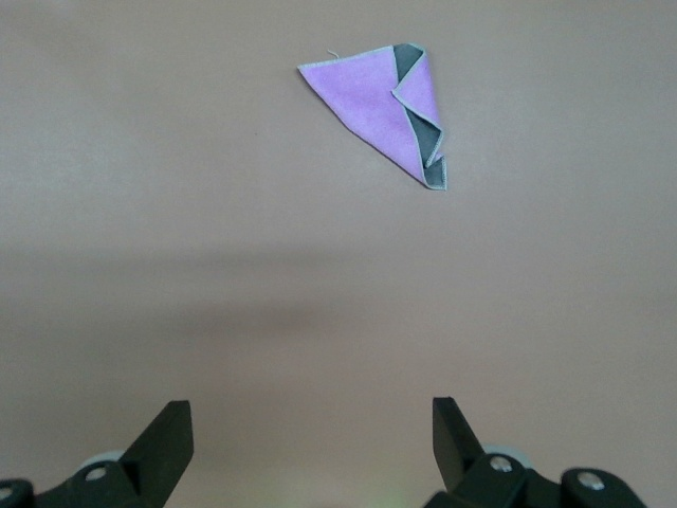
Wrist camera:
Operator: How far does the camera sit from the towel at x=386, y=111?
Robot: Around 58.4 centimetres.
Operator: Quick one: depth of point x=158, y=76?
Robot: Around 59.2 centimetres.
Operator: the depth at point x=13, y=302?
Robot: Around 64.8 centimetres.
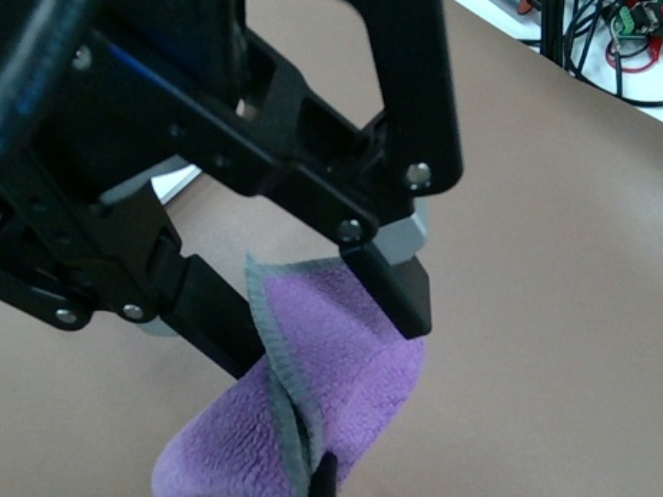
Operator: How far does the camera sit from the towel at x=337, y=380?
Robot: Around 17.1 centimetres.
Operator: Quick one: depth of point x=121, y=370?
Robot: Around 47.2 centimetres.
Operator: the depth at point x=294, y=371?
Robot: Around 16.6 centimetres.
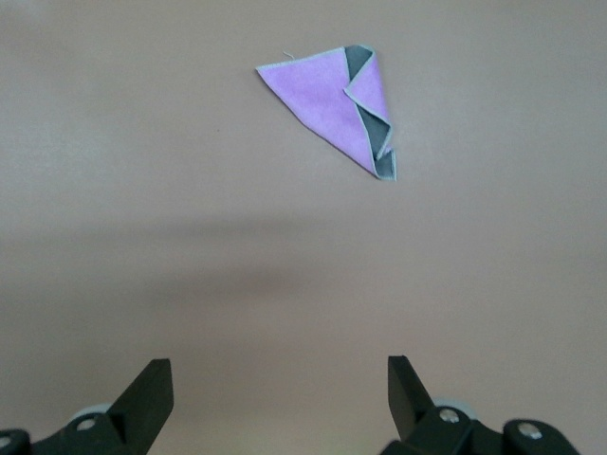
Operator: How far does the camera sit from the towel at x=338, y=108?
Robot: Around 56.1 centimetres.
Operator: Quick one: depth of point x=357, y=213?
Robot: Around 59.1 centimetres.
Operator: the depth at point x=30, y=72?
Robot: Around 57.3 centimetres.
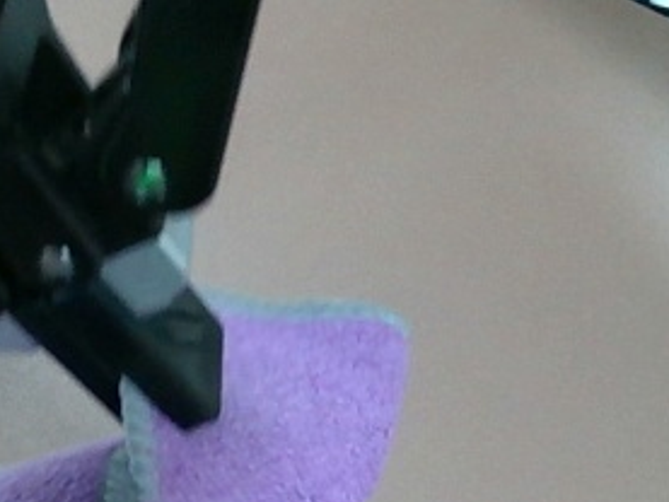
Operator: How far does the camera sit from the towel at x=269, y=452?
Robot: Around 18.4 centimetres.
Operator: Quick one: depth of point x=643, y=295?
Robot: Around 47.1 centimetres.
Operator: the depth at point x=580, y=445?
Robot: Around 43.6 centimetres.
